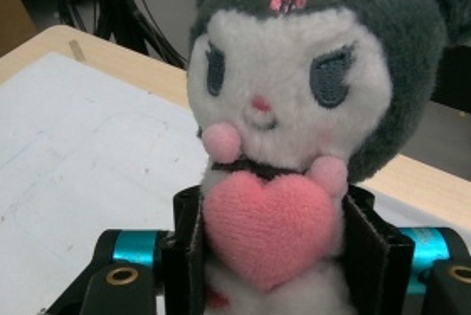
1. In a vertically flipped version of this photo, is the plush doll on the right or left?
right
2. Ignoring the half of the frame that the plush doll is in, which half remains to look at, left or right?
left
